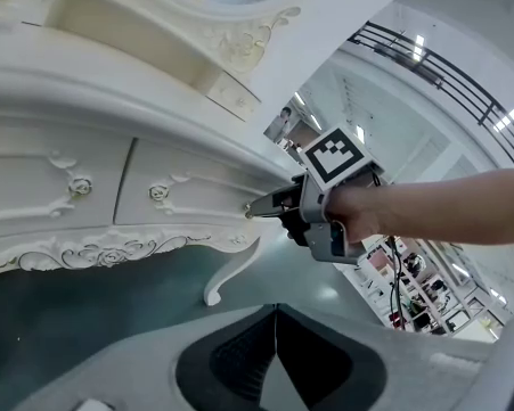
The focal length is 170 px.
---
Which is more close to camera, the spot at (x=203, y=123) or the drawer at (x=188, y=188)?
It looks like the spot at (x=203, y=123) is nearer.

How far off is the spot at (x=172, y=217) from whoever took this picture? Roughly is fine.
Somewhere near 244 millimetres.

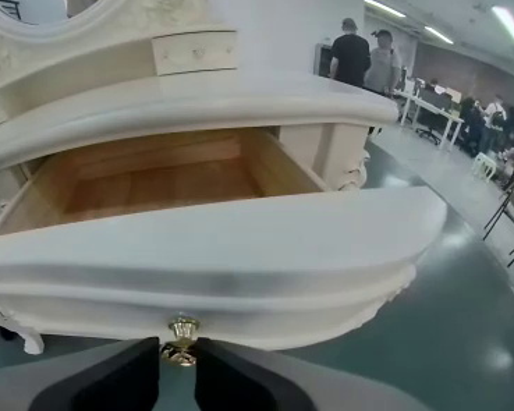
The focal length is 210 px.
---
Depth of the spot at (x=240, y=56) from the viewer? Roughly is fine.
I'd estimate 425 millimetres.

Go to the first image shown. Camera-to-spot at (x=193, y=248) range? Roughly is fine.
The camera is 1058 millimetres from the spot at (x=193, y=248).

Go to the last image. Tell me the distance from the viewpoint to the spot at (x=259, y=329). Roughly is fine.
About 121 millimetres from the camera.

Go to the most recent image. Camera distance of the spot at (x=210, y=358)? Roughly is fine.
About 75 millimetres from the camera.

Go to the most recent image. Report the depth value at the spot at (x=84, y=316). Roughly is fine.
About 91 millimetres from the camera.

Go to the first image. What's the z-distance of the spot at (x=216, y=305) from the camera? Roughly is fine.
Depth: 824 millimetres.

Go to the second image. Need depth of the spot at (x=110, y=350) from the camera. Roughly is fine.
62 millimetres from the camera.

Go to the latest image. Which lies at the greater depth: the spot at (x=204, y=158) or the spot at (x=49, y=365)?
The spot at (x=204, y=158) is further away.

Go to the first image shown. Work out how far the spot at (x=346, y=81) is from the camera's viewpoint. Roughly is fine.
Estimated at 2659 millimetres.

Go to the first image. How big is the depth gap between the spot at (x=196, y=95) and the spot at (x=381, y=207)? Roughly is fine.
My estimate is 188 millimetres.

